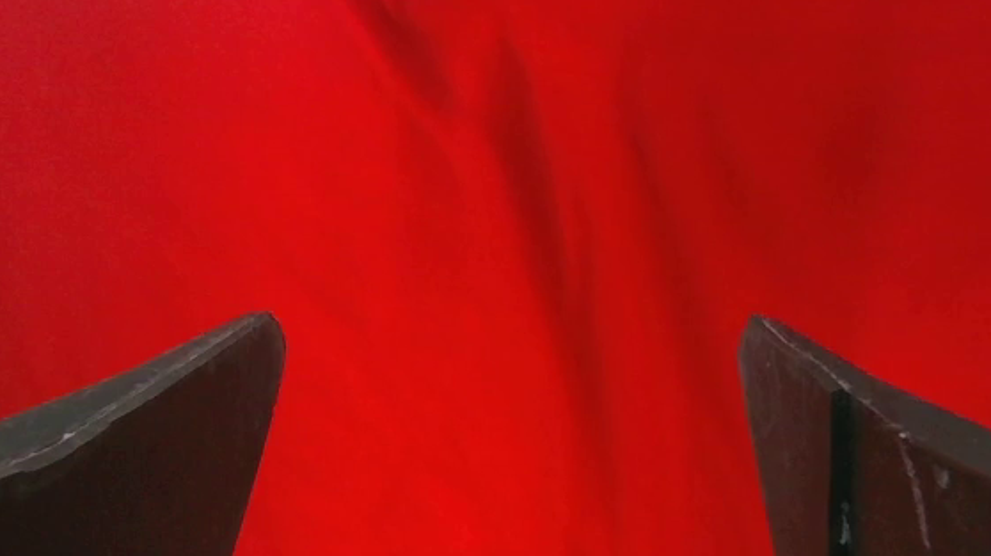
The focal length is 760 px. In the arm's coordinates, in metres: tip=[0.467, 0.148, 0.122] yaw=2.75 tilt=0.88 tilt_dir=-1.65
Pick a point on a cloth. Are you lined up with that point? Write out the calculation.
Cloth: pixel (755, 79)
Spot straight below the gripper: (629, 282)
Offset right in the image: about 0.039 m
Offset up in the image: about 0.063 m
Image right, in the arm's axes = (cos(yaw), sin(yaw)) = (cos(2.75), sin(2.75)) = (-0.924, 0.382)
Image up, in the arm's axes = (-sin(yaw), cos(yaw)) = (-0.382, -0.924)
Move = offset right * image right + offset up * image up = 0.039 * (-0.924, 0.382) + 0.063 * (-0.382, -0.924) = (-0.060, -0.043) m
Target = tip + move = (0.467, 0.148) + (-0.060, -0.043) = (0.407, 0.105) m
Length of the move = sqrt((-0.060)^2 + (-0.043)^2) = 0.074 m
Lined up (within 0.02 m)? 0.074 >= 0.02, so no
